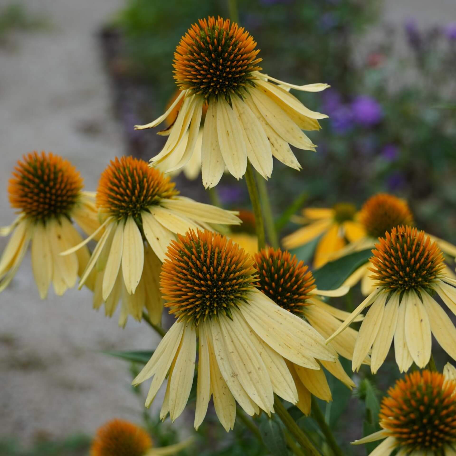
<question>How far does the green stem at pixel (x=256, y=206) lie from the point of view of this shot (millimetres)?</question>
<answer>342 mm</answer>
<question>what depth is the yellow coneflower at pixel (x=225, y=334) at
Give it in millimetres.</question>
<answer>315 mm</answer>
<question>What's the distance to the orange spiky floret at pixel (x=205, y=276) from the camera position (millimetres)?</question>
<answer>320 mm</answer>
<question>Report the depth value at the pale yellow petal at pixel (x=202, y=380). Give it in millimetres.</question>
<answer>309 mm</answer>
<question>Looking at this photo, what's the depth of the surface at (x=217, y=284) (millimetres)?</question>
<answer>319 mm</answer>
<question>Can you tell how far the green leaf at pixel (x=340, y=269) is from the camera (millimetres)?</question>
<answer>384 mm</answer>
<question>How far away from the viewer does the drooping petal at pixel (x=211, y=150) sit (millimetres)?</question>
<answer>332 mm</answer>
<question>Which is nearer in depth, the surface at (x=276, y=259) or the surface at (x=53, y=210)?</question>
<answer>the surface at (x=276, y=259)</answer>
